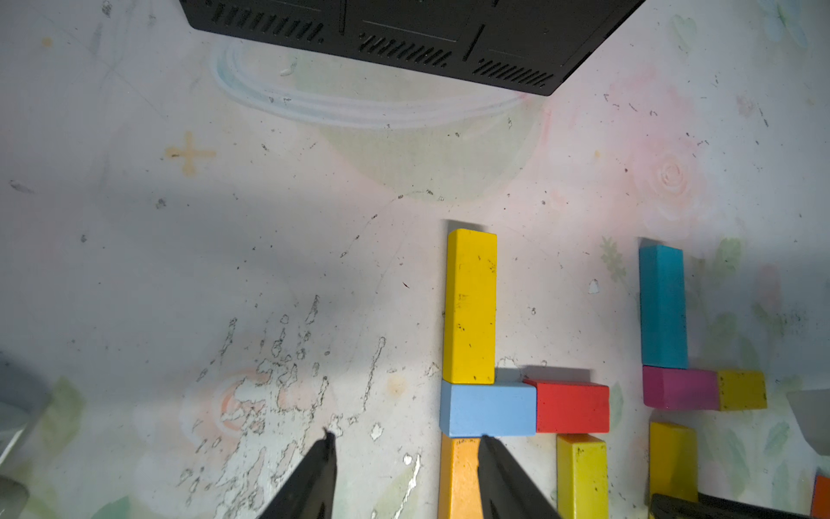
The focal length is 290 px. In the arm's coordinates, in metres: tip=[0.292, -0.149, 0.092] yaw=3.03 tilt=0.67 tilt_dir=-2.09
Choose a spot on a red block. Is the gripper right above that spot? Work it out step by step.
Red block: at (572, 408)
Going straight down, the gripper lands at: (367, 381)
Offset right in the picture ≈ 0.134 m
Offset up in the picture ≈ -0.022 m
Picture right, in the arm's axes = (cos(yaw), sin(yaw)) = (cos(3.03), sin(3.03)) = (-0.994, 0.111)
Picture up, in the arm's axes = (-sin(yaw), cos(yaw)) = (-0.111, -0.994)
Move = offset right · picture right + offset up · picture up = 0.134 · (-0.994, 0.111) + (-0.022) · (-0.111, -0.994) = (-0.131, 0.037) m
Goal = tip + move = (0.292, -0.149) + (-0.131, 0.037) = (0.161, -0.112) m
Length of the move = √((-0.131)² + 0.037²) = 0.136 m
Lined up (within 0.02 m)? 0.136 ≥ 0.02, so no
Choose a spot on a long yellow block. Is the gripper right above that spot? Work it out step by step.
Long yellow block: at (469, 305)
Going straight down, the gripper lands at: (367, 381)
Offset right in the picture ≈ 0.060 m
Offset up in the picture ≈ 0.041 m
Picture right, in the arm's axes = (cos(yaw), sin(yaw)) = (cos(3.03), sin(3.03)) = (-0.994, 0.111)
Picture up, in the arm's axes = (-sin(yaw), cos(yaw)) = (-0.111, -0.994)
Move = offset right · picture right + offset up · picture up = 0.060 · (-0.994, 0.111) + 0.041 · (-0.111, -0.994) = (-0.064, -0.034) m
Goal = tip + move = (0.292, -0.149) + (-0.064, -0.034) = (0.228, -0.183) m
Length of the move = √((-0.064)² + (-0.034)²) = 0.072 m
Lined up (within 0.02 m)? 0.072 ≥ 0.02, so no
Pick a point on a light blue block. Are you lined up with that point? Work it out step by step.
Light blue block: at (487, 408)
Going straight down, the gripper lands at: (367, 381)
Offset right in the picture ≈ 0.070 m
Offset up in the picture ≈ -0.016 m
Picture right, in the arm's axes = (cos(yaw), sin(yaw)) = (cos(3.03), sin(3.03)) = (-0.994, 0.111)
Picture up, in the arm's axes = (-sin(yaw), cos(yaw)) = (-0.111, -0.994)
Move = offset right · picture right + offset up · picture up = 0.070 · (-0.994, 0.111) + (-0.016) · (-0.111, -0.994) = (-0.068, 0.024) m
Goal = tip + move = (0.292, -0.149) + (-0.068, 0.024) = (0.224, -0.125) m
Length of the move = √((-0.068)² + 0.024²) = 0.072 m
Lined up (within 0.02 m)? 0.072 ≥ 0.02, so no
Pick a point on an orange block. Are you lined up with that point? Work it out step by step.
Orange block: at (455, 480)
Going straight down, the gripper lands at: (367, 381)
Offset right in the picture ≈ 0.049 m
Offset up in the picture ≈ -0.053 m
Picture right, in the arm's axes = (cos(yaw), sin(yaw)) = (cos(3.03), sin(3.03)) = (-0.994, 0.111)
Picture up, in the arm's axes = (-sin(yaw), cos(yaw)) = (-0.111, -0.994)
Move = offset right · picture right + offset up · picture up = 0.049 · (-0.994, 0.111) + (-0.053) · (-0.111, -0.994) = (-0.043, 0.058) m
Goal = tip + move = (0.292, -0.149) + (-0.043, 0.058) = (0.249, -0.091) m
Length of the move = √((-0.043)² + 0.058²) = 0.072 m
Lined up (within 0.02 m)? 0.072 ≥ 0.02, so no
